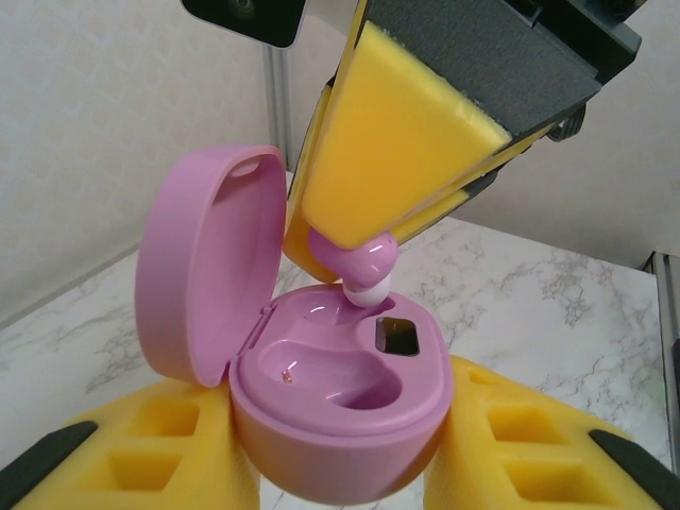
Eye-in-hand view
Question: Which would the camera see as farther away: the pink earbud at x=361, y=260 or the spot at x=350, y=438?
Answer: the pink earbud at x=361, y=260

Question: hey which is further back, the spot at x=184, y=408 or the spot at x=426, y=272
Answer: the spot at x=426, y=272

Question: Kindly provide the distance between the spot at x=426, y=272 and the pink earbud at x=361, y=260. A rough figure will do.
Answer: ~54 cm

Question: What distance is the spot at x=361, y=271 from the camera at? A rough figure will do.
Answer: ~9 cm

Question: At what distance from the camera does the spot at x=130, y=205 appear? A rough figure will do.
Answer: ~65 cm

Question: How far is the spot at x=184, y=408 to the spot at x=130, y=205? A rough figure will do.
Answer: ~66 cm

